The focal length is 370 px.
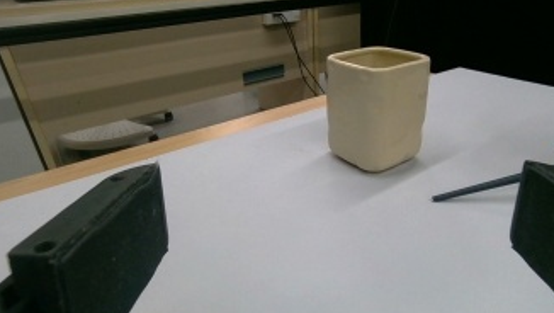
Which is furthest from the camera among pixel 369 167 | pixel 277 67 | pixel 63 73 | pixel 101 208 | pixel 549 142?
pixel 277 67

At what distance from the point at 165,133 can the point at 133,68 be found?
0.706m

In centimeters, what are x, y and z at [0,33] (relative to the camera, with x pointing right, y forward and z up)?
(-64.6, 90.1, 28.9)

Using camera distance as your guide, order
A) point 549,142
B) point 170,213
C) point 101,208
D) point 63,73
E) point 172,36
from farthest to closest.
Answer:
point 172,36 > point 63,73 > point 549,142 > point 170,213 > point 101,208

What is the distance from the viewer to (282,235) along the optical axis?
11.58 inches

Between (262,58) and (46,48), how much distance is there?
2.623ft

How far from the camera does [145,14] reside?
1.066 metres

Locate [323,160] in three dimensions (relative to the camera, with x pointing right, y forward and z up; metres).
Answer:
(0.052, 0.400, -0.005)

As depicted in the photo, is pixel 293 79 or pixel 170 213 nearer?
pixel 170 213

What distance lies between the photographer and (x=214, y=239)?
0.299 metres

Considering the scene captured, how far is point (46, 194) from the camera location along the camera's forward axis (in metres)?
0.381

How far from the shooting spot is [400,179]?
1.165 ft

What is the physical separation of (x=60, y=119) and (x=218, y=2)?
2.304 ft

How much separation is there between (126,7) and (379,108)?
121.1cm

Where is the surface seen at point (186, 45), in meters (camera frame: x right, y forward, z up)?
(-0.351, 1.457, 0.434)

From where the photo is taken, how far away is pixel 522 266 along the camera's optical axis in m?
0.243

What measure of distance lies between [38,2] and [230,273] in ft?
4.622

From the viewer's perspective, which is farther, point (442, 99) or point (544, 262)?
point (442, 99)

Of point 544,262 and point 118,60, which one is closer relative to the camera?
point 544,262

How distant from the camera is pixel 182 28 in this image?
56.11 inches

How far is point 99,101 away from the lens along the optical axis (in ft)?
4.567

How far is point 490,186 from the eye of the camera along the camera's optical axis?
313 millimetres

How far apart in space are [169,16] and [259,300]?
3.392ft
